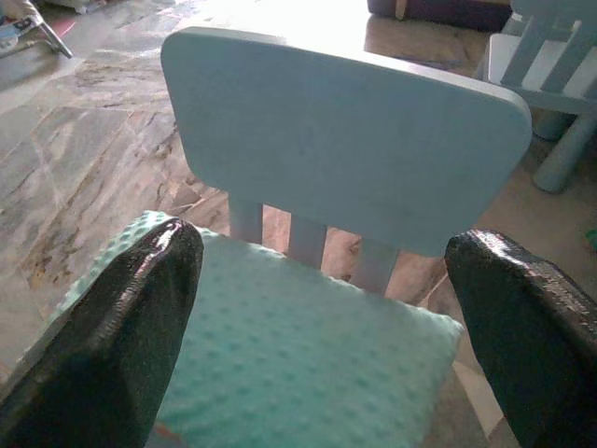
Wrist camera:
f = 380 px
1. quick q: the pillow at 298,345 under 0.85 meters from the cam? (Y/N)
Y.
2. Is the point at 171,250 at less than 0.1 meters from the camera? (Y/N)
Y.
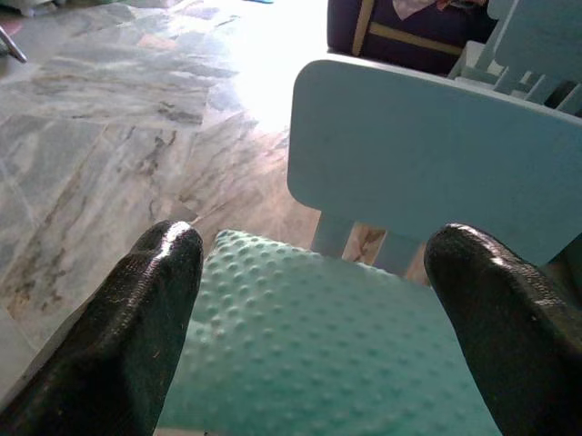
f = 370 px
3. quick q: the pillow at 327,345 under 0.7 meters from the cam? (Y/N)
Y.
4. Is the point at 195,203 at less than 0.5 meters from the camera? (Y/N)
N.
